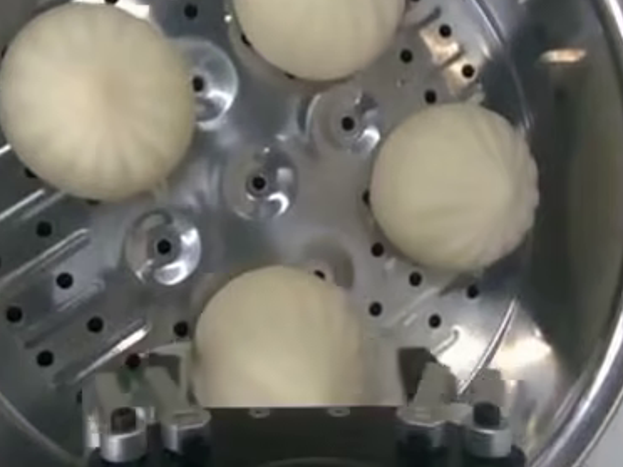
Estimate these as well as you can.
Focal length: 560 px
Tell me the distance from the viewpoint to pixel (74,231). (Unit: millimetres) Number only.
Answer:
230
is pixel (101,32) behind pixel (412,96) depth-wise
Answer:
no
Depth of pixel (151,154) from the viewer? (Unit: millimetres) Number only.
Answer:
208
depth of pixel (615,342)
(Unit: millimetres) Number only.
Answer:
200
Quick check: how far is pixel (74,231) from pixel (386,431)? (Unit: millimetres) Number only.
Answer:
153
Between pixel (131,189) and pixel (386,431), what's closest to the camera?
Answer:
pixel (386,431)
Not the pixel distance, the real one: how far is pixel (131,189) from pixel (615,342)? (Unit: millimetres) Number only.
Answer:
184
